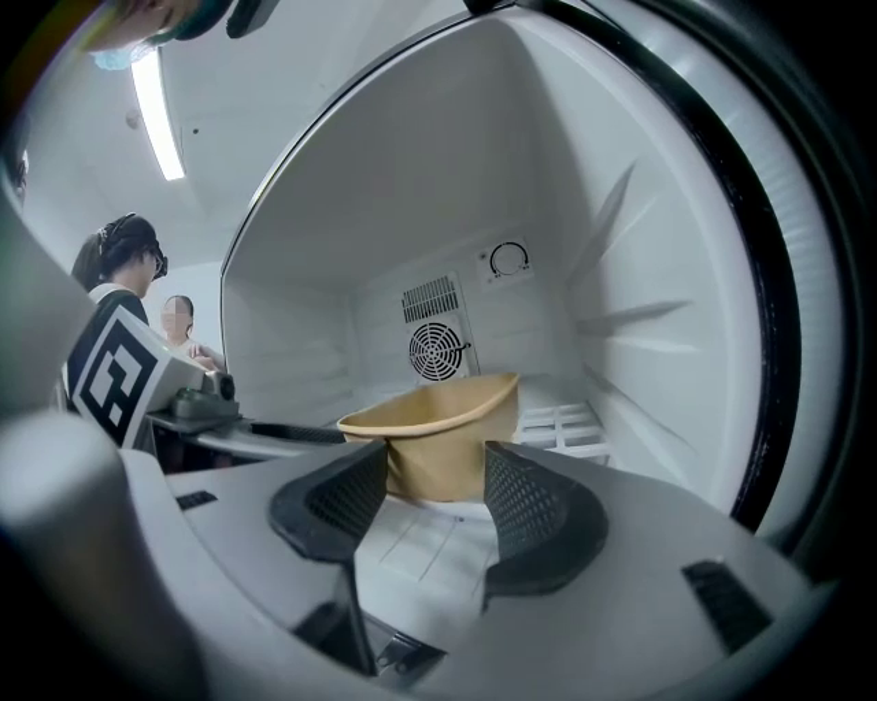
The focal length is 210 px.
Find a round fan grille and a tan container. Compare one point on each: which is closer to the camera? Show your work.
Round fan grille: at (433, 349), depth ≈ 27.5 cm
Tan container: at (436, 429), depth ≈ 9.4 cm
Compare the depths: 9.4 < 27.5
Closer: tan container
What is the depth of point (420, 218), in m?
0.195
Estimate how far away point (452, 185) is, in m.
0.152
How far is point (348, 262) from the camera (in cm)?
25.1
